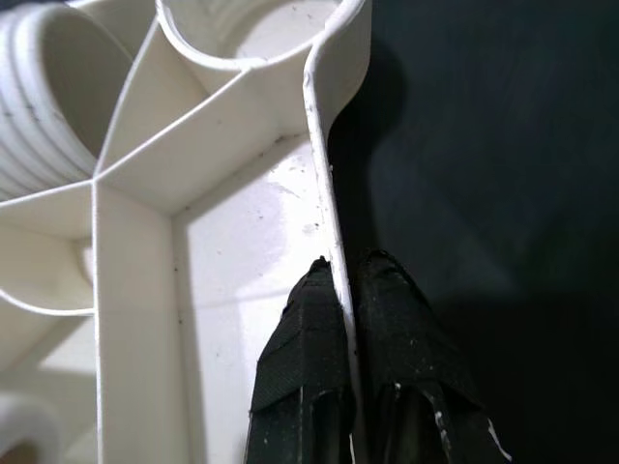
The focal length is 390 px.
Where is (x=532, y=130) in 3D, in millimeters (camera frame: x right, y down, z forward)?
(69, -29, 116)

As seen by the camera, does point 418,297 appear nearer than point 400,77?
Yes

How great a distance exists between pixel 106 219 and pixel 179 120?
0.046 m

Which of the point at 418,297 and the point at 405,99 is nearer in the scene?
the point at 418,297

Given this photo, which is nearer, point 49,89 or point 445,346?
point 445,346

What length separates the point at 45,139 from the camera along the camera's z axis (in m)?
0.138

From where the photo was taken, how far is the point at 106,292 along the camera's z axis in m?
0.139

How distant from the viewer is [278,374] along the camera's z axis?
6.3 centimetres

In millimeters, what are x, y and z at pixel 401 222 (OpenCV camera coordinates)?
(30, -1, 121)

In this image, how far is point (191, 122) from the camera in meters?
0.126

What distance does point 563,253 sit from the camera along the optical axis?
0.107 m

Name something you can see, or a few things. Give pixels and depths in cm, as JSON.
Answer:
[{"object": "empty corner socket", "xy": [250, 34], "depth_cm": 16.1}]

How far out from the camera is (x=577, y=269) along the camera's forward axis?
10.5 cm

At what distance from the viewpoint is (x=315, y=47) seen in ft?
0.313

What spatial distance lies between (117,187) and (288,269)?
70mm

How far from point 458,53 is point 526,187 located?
2.00 inches

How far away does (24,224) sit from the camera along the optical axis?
0.525 ft

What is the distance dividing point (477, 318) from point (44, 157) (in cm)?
15.4
